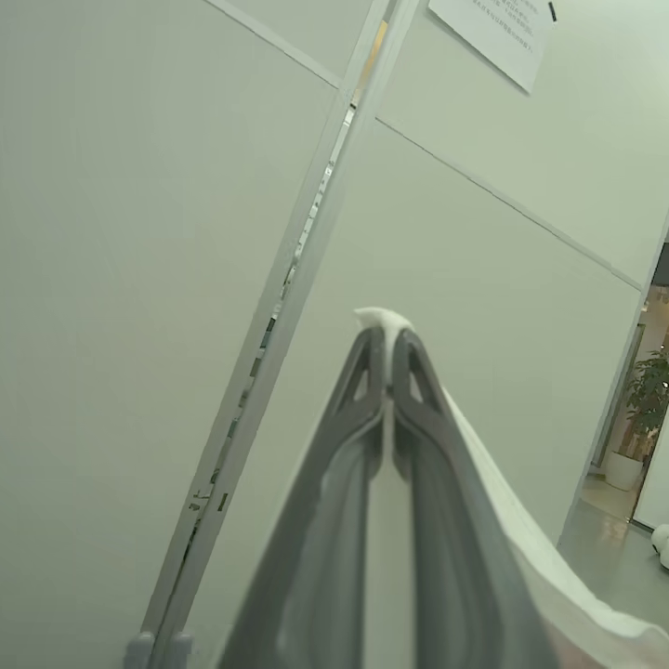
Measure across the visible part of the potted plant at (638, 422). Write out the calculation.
True size ~ 144.4 cm
Edges: (619, 488), (661, 348)
Apparent size = sqrt((661 - 619)**2 + (488 - 348)**2) = 146 px
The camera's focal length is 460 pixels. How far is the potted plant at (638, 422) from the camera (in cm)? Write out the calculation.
Depth = focal length * true size / apparent size = 460 * 144.4 / 146 = 455.0 cm
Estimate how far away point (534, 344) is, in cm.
113.4
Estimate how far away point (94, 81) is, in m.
0.608
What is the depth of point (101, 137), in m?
0.625
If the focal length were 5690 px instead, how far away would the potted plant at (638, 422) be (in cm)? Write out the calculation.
Depth = focal length * true size / apparent size = 5690 * 144.4 / 146 = 5627.6 cm
